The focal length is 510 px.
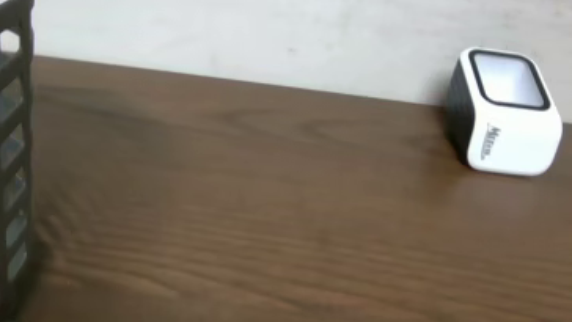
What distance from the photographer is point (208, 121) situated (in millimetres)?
506

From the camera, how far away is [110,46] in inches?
23.00

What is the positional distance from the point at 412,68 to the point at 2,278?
49.0 cm

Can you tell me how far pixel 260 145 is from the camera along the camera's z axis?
1.582 feet

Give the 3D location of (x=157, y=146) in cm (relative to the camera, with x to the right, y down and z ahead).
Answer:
(-11.4, -1.2, 45.3)

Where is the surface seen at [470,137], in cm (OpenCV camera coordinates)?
(17.6, -2.2, 49.3)

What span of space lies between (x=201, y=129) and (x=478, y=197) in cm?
26.4

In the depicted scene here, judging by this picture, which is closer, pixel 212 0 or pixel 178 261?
pixel 178 261

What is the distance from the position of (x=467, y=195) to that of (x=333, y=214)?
5.37 inches

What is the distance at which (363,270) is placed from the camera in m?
0.357

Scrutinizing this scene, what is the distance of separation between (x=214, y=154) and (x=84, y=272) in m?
0.172

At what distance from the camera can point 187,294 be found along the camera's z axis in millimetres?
314

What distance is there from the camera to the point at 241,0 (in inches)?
22.15

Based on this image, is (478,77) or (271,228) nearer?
(271,228)

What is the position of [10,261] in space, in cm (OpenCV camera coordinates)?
(-14.2, 5.2, 25.6)

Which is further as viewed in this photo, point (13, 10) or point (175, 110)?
point (175, 110)

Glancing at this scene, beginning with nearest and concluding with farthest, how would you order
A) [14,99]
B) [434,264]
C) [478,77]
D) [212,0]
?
1. [14,99]
2. [434,264]
3. [478,77]
4. [212,0]

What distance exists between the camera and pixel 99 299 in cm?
30.0

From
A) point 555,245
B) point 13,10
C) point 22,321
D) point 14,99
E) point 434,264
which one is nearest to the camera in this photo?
point 13,10

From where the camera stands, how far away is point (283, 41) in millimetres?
586

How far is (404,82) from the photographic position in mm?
613

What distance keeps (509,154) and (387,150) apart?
0.116m

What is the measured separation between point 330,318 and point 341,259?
0.056 m
